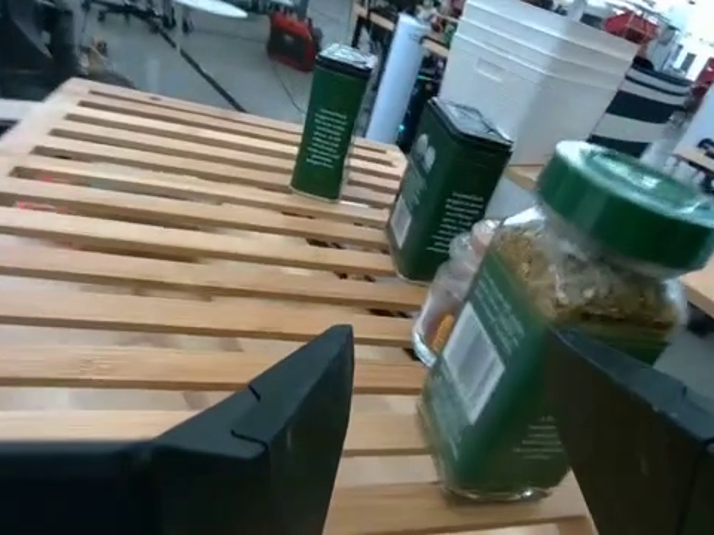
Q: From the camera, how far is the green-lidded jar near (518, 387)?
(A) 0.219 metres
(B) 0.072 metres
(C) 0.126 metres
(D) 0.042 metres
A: C
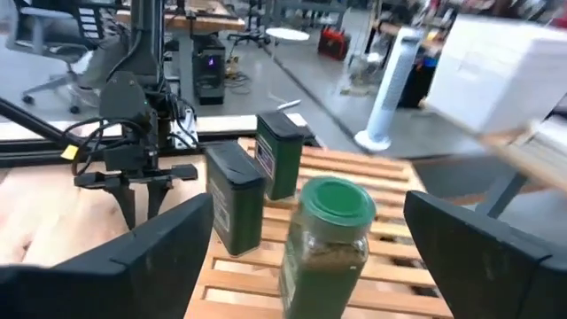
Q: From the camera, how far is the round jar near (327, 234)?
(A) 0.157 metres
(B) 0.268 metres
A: A
